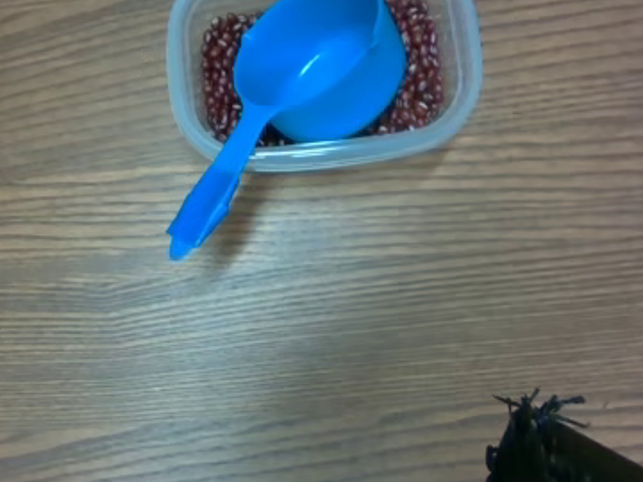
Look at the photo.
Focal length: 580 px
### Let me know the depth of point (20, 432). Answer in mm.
The depth is 344mm.

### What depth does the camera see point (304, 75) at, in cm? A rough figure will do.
Around 35cm.

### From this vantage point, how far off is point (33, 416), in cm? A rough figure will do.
It's about 35cm away.

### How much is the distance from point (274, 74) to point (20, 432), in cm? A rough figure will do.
Just about 27cm.

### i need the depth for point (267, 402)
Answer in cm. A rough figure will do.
Point (267, 402) sits about 36cm away.

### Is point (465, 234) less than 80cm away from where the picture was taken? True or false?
true

